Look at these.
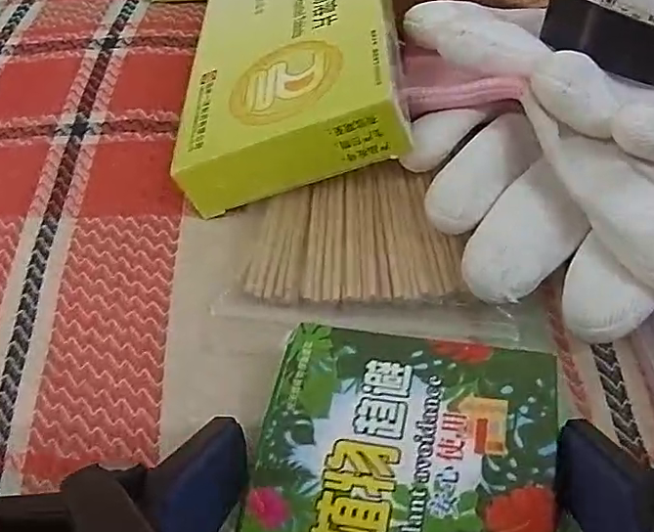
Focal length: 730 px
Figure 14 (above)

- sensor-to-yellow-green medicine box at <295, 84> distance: 20 cm
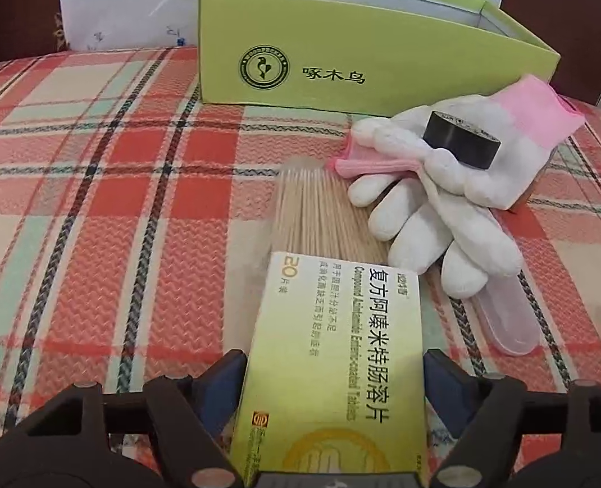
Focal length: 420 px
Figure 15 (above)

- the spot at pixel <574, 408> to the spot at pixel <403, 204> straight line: 15 cm
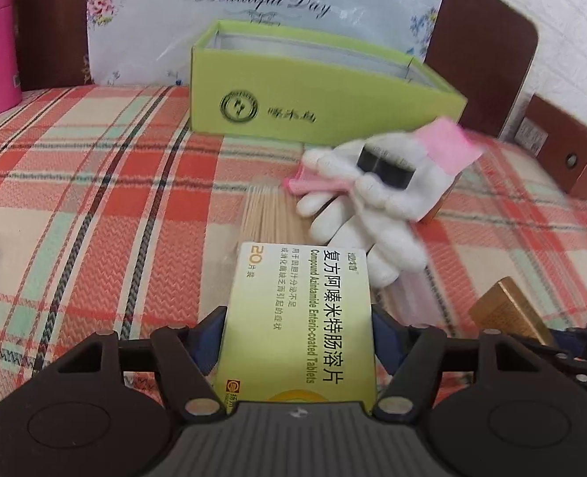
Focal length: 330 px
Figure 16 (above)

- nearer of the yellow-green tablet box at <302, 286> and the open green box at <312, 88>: the yellow-green tablet box
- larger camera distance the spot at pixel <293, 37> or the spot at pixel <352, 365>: the spot at pixel <293, 37>
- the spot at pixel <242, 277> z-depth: 15 cm
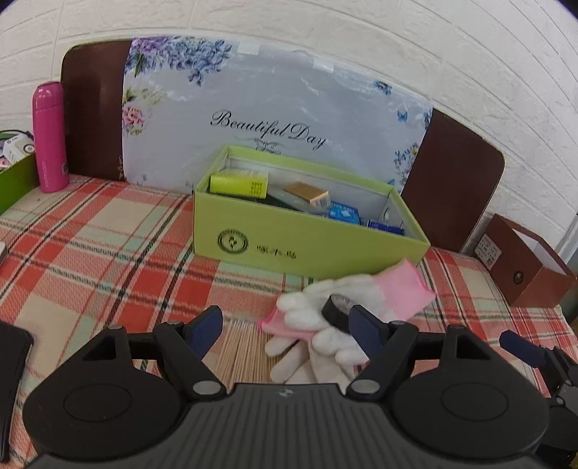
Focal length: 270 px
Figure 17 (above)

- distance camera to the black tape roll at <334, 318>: 24 cm
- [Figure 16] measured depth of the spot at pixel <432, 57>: 40 cm
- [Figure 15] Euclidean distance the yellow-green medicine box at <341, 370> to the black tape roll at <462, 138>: 16 cm
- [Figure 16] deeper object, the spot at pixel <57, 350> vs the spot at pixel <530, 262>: the spot at pixel <530, 262>
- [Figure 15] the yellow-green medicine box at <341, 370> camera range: 13 cm
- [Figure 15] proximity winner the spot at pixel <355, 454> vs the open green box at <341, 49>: the spot at pixel <355, 454>
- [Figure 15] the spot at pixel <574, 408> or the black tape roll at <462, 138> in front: the spot at pixel <574, 408>
